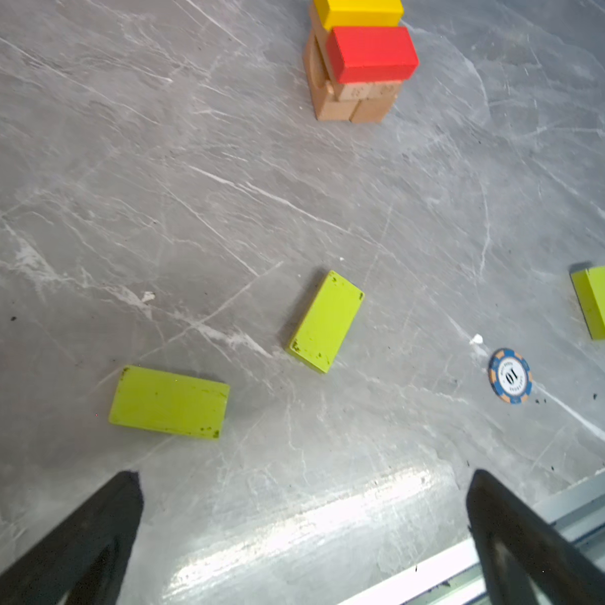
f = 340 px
> Need depth of the lime green block seen at (163, 402) from the camera. Measure in metres.
About 0.192 m.
> Need depth of the lime-green wooden brick seen at (604, 311) from the camera. Measure in metres.
About 0.301 m.
> Need depth of the red block seen at (368, 53) from the camera. Measure in metres.
About 0.229 m.
